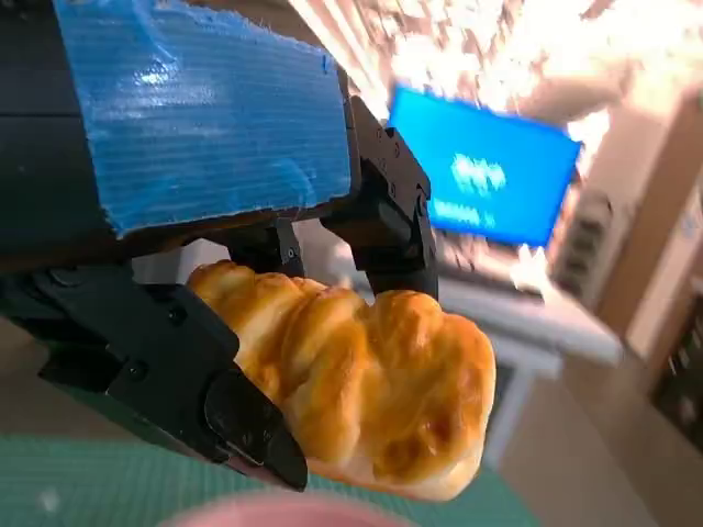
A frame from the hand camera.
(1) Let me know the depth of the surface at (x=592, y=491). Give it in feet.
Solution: Approx. 5.5 feet
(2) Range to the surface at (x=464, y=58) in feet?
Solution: Approx. 13.4 feet
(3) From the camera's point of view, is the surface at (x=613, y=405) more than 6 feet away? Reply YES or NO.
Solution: YES
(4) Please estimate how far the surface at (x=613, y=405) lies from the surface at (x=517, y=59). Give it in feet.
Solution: Approx. 10.1 feet
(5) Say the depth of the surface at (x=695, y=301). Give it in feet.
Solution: Approx. 8.0 feet
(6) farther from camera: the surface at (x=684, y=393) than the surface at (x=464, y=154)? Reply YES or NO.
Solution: YES
